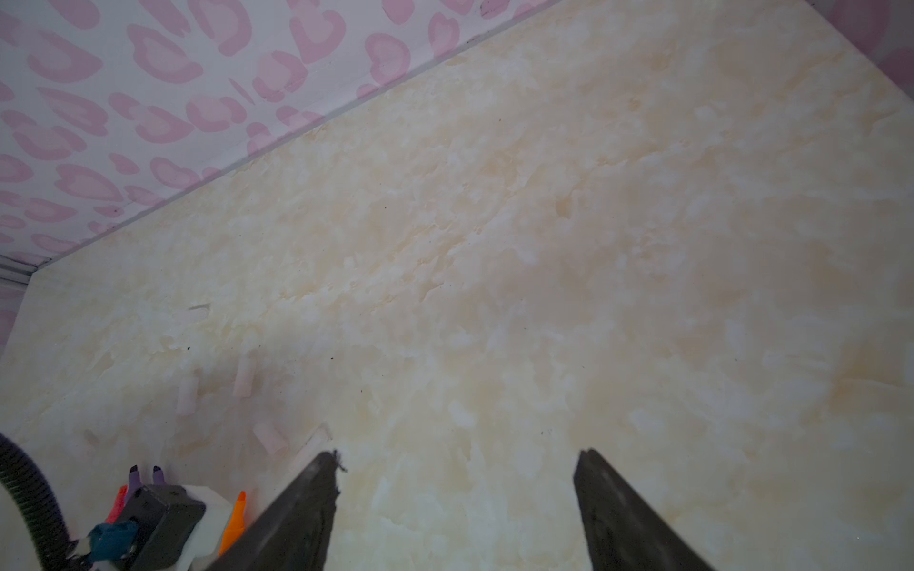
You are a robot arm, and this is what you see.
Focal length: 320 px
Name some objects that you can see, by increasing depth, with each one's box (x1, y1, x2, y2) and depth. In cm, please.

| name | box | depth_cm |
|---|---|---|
| pale pink cylinder | [253, 420, 288, 456] | 29.6 |
| pale pink cylinder | [233, 352, 257, 398] | 33.4 |
| pale pink cylinder | [176, 374, 199, 416] | 36.0 |

